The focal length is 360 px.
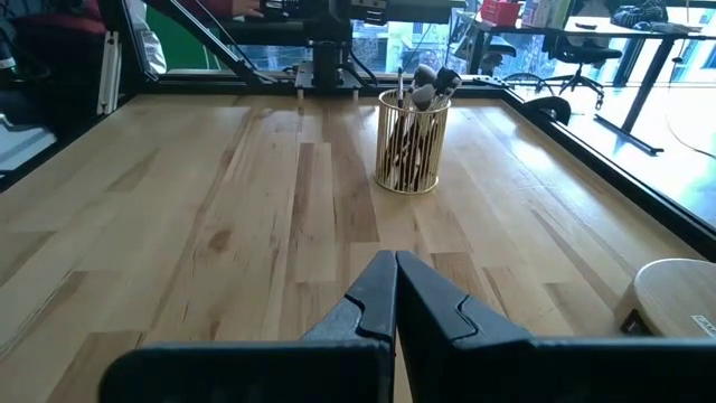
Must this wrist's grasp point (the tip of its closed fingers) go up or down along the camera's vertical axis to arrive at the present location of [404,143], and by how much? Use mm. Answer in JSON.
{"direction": "up", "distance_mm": 84}

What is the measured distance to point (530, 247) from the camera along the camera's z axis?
35.2cm

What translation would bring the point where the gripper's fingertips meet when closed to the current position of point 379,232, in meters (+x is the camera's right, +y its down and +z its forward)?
(0.006, 0.010, 0.253)

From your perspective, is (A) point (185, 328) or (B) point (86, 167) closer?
(A) point (185, 328)

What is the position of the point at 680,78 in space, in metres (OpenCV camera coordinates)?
(2.967, -1.164, 3.363)

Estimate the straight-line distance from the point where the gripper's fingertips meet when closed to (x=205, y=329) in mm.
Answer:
206

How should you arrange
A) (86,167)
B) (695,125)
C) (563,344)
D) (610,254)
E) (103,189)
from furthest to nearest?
1. (695,125)
2. (86,167)
3. (103,189)
4. (610,254)
5. (563,344)

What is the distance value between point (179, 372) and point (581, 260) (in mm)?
380

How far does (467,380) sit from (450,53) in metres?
3.422

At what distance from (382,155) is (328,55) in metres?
0.346

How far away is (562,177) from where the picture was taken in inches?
18.88

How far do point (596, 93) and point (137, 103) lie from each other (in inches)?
157.47

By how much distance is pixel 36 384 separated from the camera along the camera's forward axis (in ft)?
0.718

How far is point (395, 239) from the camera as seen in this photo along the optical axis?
0.355m

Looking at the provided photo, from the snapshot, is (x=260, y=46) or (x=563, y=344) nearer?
(x=563, y=344)

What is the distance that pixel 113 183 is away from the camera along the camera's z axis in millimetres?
415

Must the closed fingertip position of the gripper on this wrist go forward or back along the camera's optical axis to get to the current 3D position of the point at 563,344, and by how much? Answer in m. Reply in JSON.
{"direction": "back", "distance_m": 0.073}

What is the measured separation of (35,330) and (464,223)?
0.366 metres

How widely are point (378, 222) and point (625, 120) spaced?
3407 millimetres

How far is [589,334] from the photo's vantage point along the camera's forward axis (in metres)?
0.270

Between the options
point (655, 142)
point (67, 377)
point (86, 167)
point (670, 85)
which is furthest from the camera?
point (670, 85)

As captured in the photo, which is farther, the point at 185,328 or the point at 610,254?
the point at 610,254

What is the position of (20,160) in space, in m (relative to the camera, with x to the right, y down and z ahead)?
(-0.421, -0.052, 0.440)

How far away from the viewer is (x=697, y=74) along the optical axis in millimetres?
3334

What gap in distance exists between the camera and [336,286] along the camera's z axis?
0.300 m

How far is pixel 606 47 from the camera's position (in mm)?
3105

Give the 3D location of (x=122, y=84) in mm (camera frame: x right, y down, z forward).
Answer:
(-439, -216, 653)
